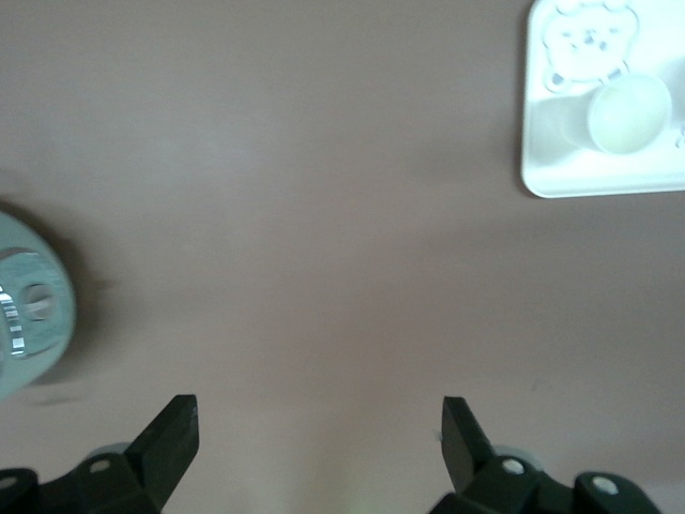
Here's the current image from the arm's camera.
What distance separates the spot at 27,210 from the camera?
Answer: 515 mm
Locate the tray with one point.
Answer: 551,171
